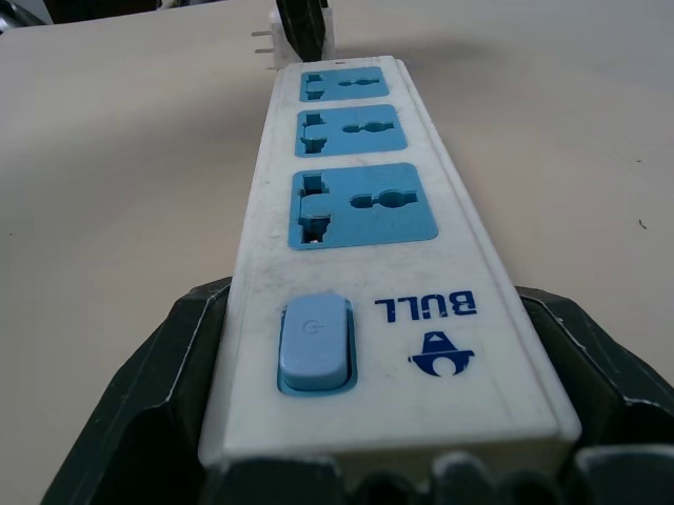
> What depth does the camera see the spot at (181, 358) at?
65 millimetres or so.
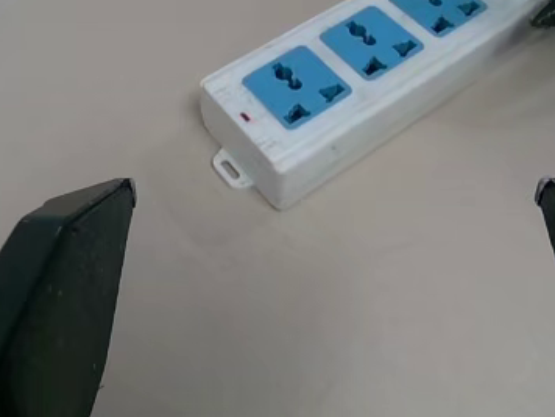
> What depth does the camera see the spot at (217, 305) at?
229 millimetres or so.
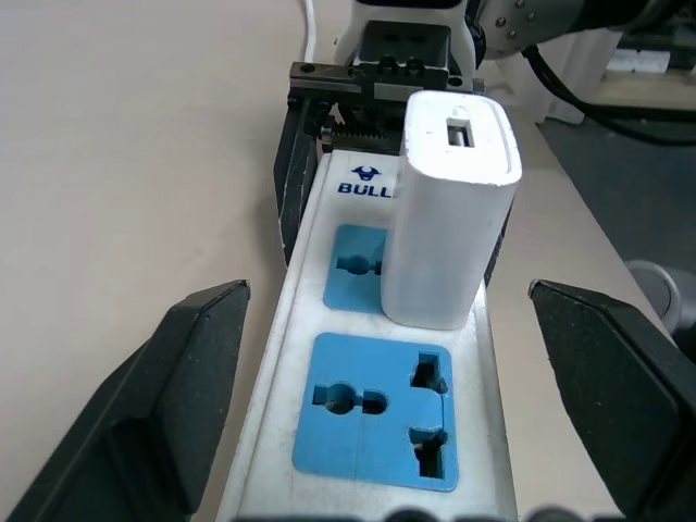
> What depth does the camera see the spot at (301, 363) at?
100 millimetres or so.
